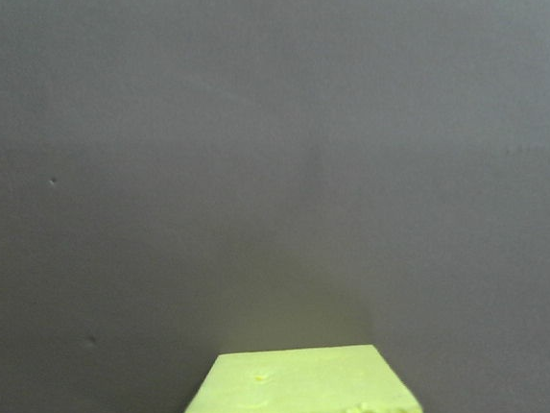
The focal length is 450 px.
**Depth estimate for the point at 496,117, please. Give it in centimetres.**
~17.5 centimetres

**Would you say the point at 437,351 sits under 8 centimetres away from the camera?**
no

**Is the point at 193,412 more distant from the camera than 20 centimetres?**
no

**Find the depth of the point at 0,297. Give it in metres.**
~0.177 metres

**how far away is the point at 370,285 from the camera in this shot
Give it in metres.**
~0.172 metres

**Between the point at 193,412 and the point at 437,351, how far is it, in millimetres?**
~101 millimetres

